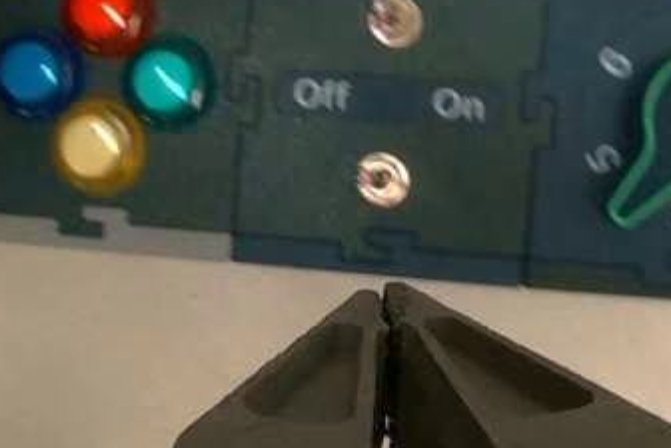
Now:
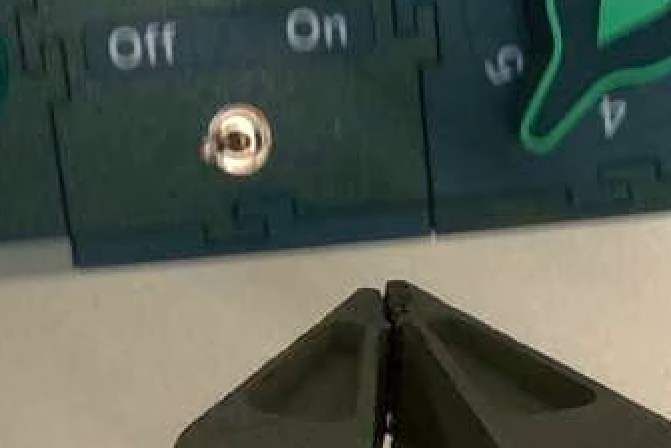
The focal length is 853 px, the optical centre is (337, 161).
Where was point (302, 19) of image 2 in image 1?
[447, 95]
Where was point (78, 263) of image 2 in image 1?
[235, 257]
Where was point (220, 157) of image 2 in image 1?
[364, 191]
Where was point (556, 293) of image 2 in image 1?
[611, 377]
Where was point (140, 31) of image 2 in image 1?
[320, 82]
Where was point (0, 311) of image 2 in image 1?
[136, 300]
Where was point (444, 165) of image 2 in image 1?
[541, 230]
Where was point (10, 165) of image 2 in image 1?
[200, 167]
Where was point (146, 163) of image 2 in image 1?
[305, 185]
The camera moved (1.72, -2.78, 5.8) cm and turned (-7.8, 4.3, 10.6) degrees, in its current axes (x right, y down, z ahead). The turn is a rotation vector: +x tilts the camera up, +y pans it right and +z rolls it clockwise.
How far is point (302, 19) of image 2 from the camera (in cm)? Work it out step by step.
Same point in image 1: (447, 95)
Lens distortion: small
Corrected for the turn = (447, 95) rotated by (7.8, -4.3, -10.6) degrees = (359, -36)
Parallax in x = 359 - 302 = 57 px
Pixels from centre = 359 - 337 = 22 px
Depth = (focal length * move right - pixels from centre * move ahead) / parallax = (853 * 1.72 - 22 * 5.8) / 57 = (1467.16 - 127.6) / 57 = 1339.56 / 57 = 23.5 cm
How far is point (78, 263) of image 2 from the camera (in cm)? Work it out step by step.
Same point in image 1: (235, 257)
Lens distortion: small
Corrected for the turn = (235, 257) rotated by (7.8, -4.3, -10.6) degrees = (179, 165)
Parallax in x = 179 - 78 = 101 px
Pixels from centre = 179 - 337 = -158 px
Depth = (focal length * move right - pixels from centre * move ahead) / parallax = (853 * 1.72 - (-158) * 5.8) / 101 = (1467.16 - (-916.4)) / 101 = 2383.56 / 101 = 23.6 cm
